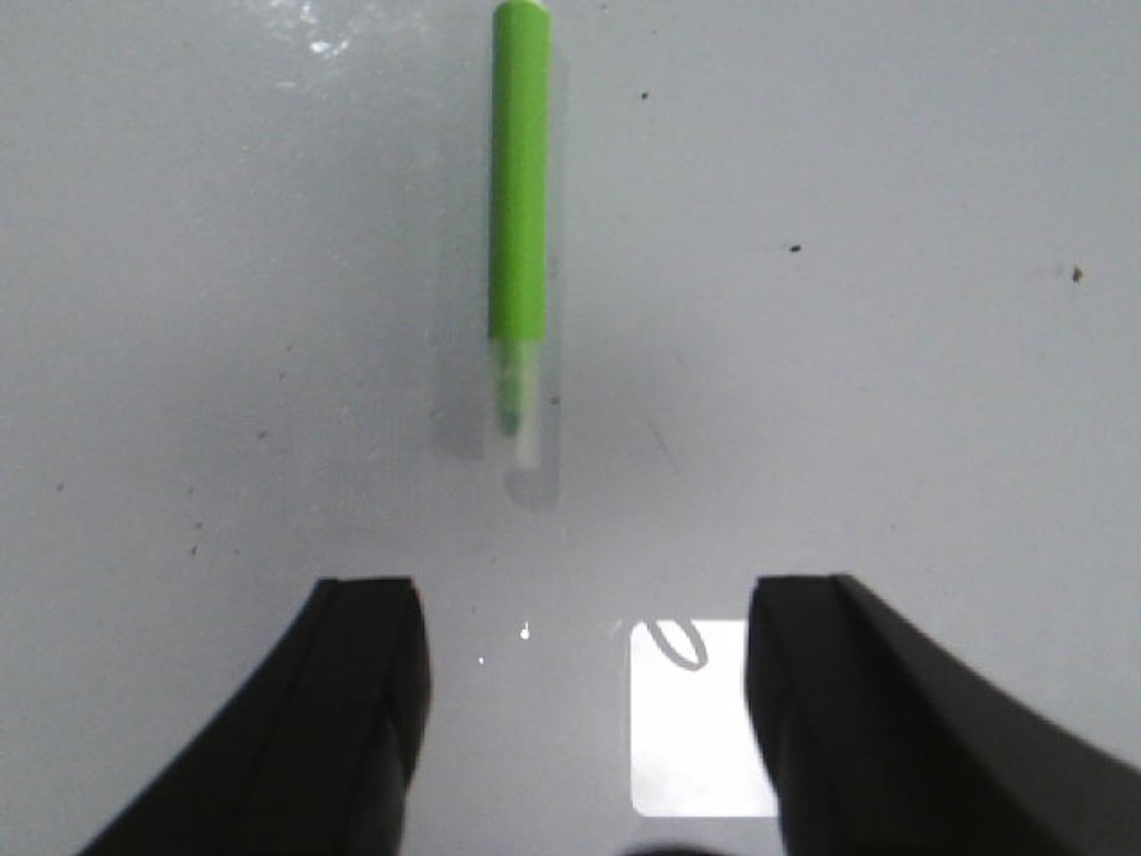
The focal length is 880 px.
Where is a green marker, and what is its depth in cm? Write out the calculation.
Position in the image: (521, 72)
Opposite edges: (490, 216), (544, 218)
Size in the image = sqrt((544 - 490)^2 + (218 - 216)^2) = 54 px
Real size ≈ 1.6 cm
Distance = focal length * real size / size in the image = 880 * 1.6 / 54 = 26.1 cm
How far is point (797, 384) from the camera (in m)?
0.254
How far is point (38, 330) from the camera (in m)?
0.255
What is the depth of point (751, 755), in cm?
24.7
